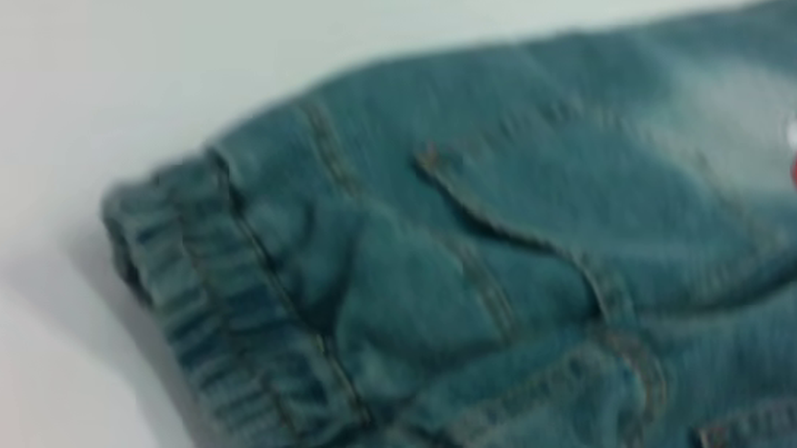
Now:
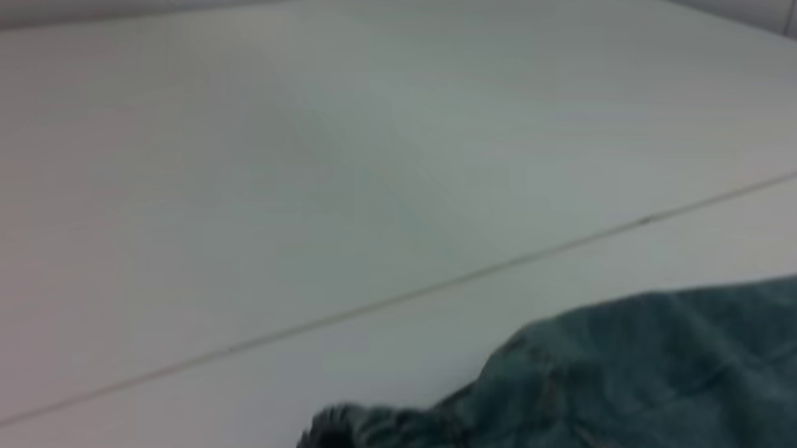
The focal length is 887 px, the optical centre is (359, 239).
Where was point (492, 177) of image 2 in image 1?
out of view
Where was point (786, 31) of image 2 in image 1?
out of view
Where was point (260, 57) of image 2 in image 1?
out of view
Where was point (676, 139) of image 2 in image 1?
out of view
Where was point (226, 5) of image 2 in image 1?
out of view
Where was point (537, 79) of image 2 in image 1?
out of view
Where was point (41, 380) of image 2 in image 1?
out of view
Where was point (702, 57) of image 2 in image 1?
out of view
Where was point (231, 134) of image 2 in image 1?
out of view
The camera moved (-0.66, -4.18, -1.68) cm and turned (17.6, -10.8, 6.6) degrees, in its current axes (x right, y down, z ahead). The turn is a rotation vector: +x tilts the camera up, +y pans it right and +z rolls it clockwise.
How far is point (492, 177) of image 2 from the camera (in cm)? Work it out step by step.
Same point in image 1: out of view, so can't triangulate
Depth ≈ 61.5 cm
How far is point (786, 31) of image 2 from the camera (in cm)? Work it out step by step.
Same point in image 1: out of view, so can't triangulate
Depth ≈ 100.9 cm
